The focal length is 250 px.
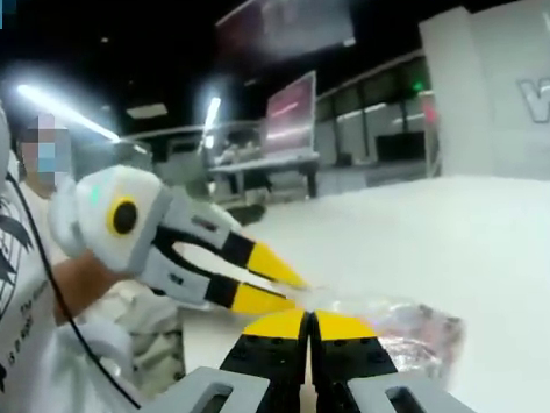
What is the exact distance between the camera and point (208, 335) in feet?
0.553

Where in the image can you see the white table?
(530, 257)

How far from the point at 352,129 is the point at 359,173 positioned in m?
2.171

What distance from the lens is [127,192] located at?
143 millimetres

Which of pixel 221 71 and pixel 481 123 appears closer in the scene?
pixel 221 71

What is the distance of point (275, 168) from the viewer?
0.661 m

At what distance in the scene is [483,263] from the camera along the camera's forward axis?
0.632 ft

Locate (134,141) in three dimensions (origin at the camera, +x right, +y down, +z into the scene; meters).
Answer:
(-2.674, -1.176, 3.963)

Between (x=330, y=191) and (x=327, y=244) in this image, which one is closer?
(x=327, y=244)

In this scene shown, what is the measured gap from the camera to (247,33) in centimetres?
73.5

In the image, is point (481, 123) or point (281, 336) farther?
point (481, 123)

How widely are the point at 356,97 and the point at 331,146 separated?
3.574 feet

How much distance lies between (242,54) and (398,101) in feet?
10.568

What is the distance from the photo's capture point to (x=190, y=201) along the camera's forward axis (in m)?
0.188

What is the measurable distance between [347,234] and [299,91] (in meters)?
0.517

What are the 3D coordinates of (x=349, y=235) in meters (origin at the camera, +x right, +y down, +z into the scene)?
(0.117, 0.047, 0.374)

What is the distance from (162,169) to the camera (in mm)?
4097

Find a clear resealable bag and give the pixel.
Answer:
(408, 333)

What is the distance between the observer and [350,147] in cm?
415.2
